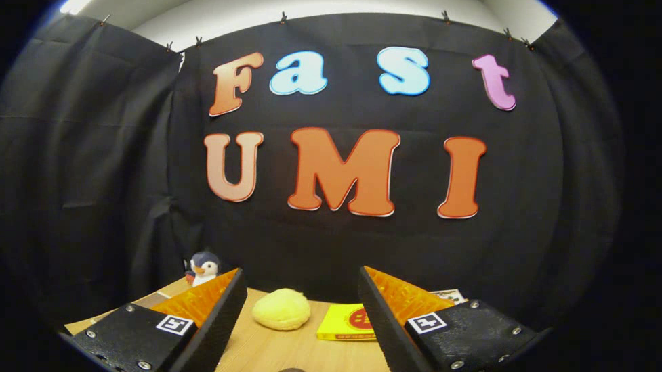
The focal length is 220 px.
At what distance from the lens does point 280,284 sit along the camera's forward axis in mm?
794

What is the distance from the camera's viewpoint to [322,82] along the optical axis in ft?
2.465

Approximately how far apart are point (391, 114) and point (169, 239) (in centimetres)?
118.9

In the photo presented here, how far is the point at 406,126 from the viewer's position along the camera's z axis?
2.250 ft

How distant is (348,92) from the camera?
72.7 centimetres

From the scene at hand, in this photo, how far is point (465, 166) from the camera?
0.648 m

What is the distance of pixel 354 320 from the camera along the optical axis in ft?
1.658

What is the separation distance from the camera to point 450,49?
0.637 metres

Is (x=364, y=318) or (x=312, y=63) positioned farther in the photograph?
(x=312, y=63)

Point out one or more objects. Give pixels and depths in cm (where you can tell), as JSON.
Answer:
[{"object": "yellow bun", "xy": [280, 309], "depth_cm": 48.9}, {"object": "yellow box", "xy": [347, 322], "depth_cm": 50.1}, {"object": "penguin", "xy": [202, 267], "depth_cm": 55.7}, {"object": "wooden table", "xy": [284, 360]}]

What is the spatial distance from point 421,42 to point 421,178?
634 millimetres

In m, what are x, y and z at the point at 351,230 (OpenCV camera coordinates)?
(0.070, 0.170, 0.732)

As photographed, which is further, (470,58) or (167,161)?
(167,161)

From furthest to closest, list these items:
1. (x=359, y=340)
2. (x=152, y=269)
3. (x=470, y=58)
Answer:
(x=152, y=269)
(x=470, y=58)
(x=359, y=340)

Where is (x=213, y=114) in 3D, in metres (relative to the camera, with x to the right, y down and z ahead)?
(-0.532, -0.380, 0.873)

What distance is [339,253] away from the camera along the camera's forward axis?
29.23 inches

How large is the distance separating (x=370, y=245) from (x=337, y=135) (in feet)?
1.444

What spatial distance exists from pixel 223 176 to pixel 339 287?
69.0 centimetres
